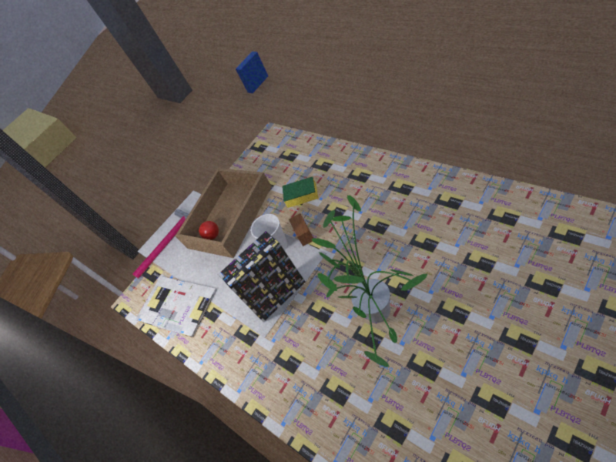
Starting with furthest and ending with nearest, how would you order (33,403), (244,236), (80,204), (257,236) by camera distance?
(80,204)
(244,236)
(257,236)
(33,403)

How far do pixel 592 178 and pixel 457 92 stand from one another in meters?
0.943

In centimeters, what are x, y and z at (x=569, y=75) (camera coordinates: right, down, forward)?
(144.6, -85.8, 241.7)

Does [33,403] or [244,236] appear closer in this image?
[33,403]

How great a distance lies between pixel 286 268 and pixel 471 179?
0.601 meters

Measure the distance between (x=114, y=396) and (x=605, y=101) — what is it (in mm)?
2549

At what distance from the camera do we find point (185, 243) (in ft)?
4.762

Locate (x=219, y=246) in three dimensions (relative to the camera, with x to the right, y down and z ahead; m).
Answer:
(-0.277, 0.049, 1.358)

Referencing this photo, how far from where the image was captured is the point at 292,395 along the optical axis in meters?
1.077

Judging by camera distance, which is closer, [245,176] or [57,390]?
[57,390]

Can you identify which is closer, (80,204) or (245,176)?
(245,176)

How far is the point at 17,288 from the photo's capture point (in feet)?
7.124

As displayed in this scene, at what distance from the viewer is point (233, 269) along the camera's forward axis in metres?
1.090

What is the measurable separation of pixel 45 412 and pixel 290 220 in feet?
2.726

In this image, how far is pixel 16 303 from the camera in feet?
6.907

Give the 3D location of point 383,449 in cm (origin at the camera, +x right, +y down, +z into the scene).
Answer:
(16.2, 47.1, 94.3)

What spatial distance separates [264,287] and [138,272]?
0.557 meters

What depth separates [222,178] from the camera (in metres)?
1.584

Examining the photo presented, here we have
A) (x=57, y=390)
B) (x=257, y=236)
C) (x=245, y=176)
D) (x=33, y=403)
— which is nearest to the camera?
(x=33, y=403)

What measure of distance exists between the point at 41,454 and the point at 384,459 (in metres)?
0.664

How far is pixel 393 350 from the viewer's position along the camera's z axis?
1.059 metres

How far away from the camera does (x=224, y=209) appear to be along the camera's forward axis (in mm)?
1537

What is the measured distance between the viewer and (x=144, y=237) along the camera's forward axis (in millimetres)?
2792
